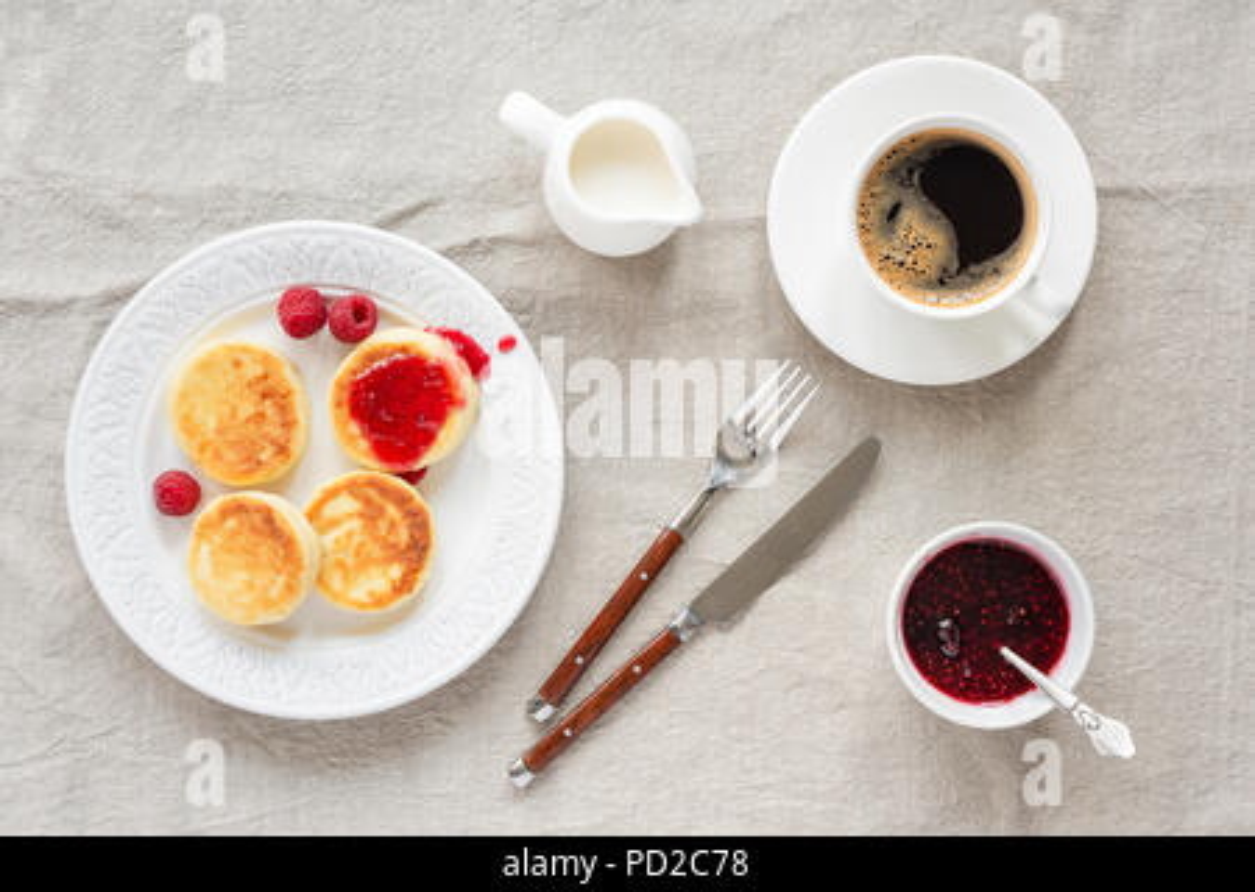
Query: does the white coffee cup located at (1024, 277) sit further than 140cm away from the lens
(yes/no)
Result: No.
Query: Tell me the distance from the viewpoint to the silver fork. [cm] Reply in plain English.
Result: The estimated depth of the silver fork from the camera is 84.8cm.
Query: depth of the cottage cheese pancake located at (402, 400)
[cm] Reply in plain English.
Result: The cottage cheese pancake located at (402, 400) lies at roughly 80.9cm from the camera.
